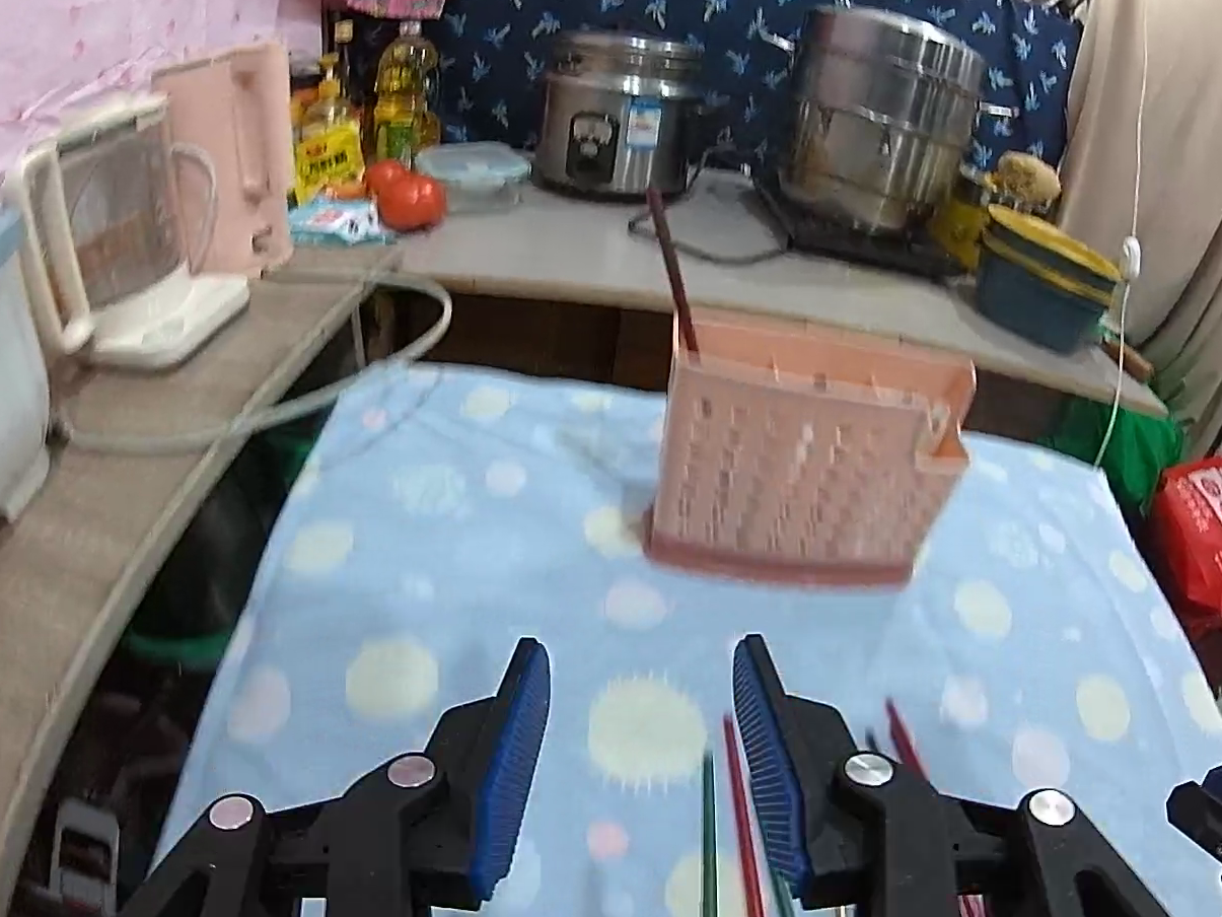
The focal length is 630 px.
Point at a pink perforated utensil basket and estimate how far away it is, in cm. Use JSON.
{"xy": [815, 455], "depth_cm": 32.8}
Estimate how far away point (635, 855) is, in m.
0.253
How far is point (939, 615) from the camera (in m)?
0.381
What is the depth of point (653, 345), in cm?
78.0
